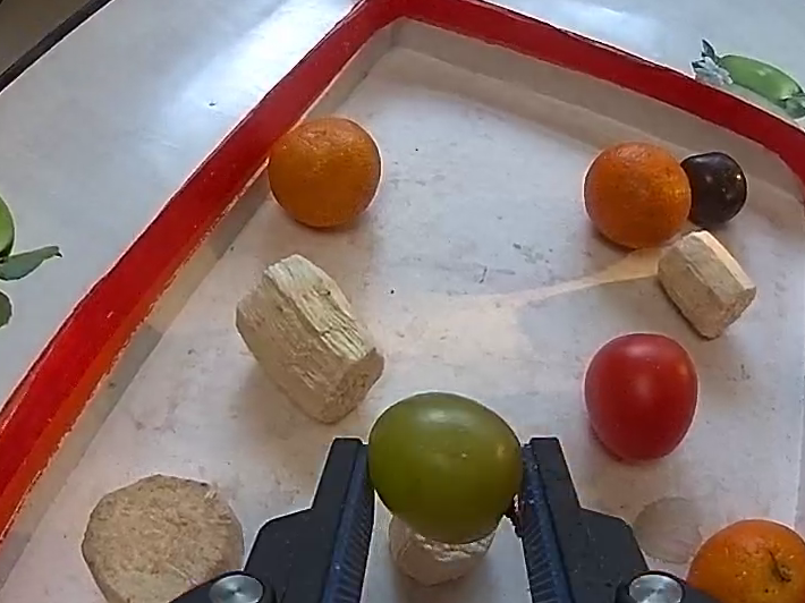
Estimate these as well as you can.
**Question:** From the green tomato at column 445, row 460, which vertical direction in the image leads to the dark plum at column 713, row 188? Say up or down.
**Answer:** Up

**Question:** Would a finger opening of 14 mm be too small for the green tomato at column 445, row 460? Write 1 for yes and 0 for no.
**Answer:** 1

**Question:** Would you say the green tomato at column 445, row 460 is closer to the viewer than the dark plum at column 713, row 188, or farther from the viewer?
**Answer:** Closer

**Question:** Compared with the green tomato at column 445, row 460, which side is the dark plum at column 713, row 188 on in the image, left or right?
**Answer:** Right

